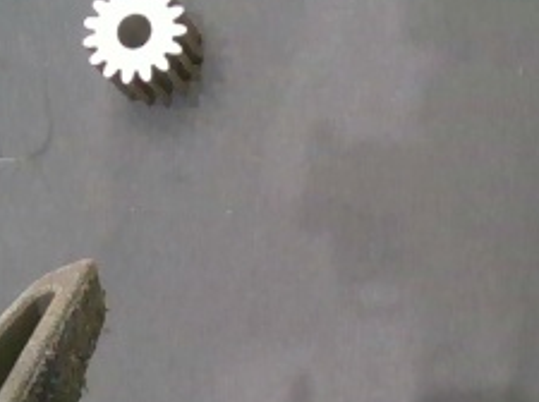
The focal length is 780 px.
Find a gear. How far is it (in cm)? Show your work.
Position in the image: (144, 39)
Edges: (105, 75), (184, 8)
Size in the image = sqrt((184 - 105)^2 + (75 - 8)^2) = 104 px
Actual size ≈ 4.0 cm
Depth = focal length * actual size / size in the image = 780 * 4.0 / 104 = 30.0 cm
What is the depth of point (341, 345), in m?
0.31
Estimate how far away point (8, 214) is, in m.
0.33
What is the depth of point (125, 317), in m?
0.32
